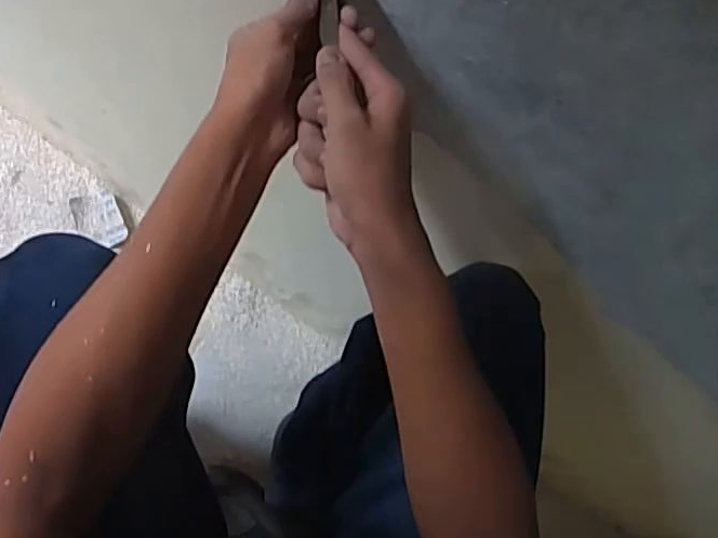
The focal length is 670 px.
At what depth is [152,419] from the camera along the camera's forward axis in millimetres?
405

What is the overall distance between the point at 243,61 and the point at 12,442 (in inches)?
11.24

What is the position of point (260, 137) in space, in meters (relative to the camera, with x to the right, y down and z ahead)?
(-0.063, -0.084, 0.420)

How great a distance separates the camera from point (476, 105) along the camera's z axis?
51.1 cm

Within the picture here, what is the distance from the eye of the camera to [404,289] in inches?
16.44

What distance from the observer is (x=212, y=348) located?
1071mm

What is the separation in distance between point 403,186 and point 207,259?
13.1cm

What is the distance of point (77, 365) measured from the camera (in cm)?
35.4

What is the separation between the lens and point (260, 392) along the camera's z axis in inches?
42.44

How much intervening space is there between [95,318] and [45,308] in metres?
0.055

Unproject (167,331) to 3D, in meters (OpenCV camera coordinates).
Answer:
(-0.115, 0.040, 0.397)

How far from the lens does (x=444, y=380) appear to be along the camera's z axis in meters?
0.424

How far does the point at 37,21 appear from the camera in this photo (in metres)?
0.701

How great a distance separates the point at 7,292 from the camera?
414mm

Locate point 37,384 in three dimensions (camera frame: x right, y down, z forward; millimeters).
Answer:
(-178, 73, 350)
